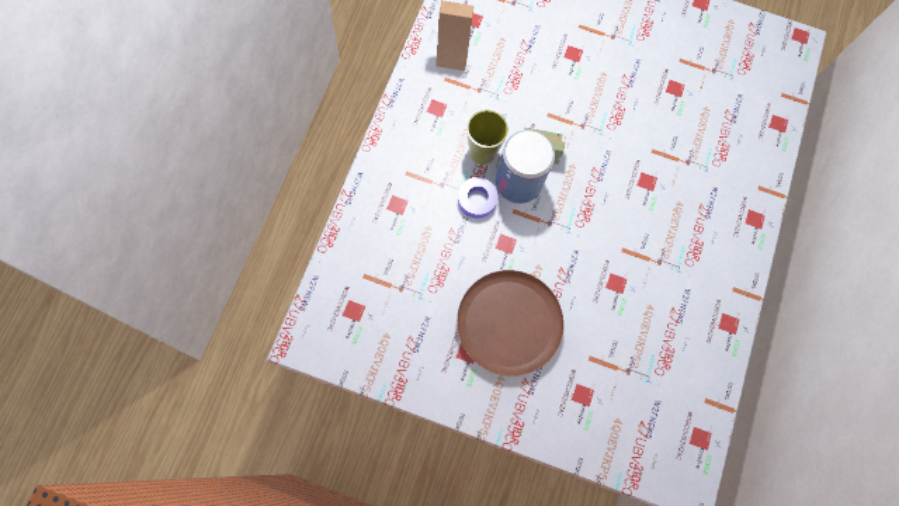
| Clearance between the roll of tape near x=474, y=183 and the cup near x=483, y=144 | 2.8 cm |
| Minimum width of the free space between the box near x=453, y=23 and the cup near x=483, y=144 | 11.4 cm |
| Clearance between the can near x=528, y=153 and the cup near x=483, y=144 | 0.7 cm |
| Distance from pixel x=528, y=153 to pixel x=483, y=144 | 13.1 cm |
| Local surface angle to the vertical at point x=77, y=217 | 0° |
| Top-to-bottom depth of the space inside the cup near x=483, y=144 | 7.4 cm |
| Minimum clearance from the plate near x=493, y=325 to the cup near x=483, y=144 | 17.4 cm |
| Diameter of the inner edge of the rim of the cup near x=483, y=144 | 5.6 cm |
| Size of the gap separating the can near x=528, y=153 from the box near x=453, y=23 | 17.2 cm |
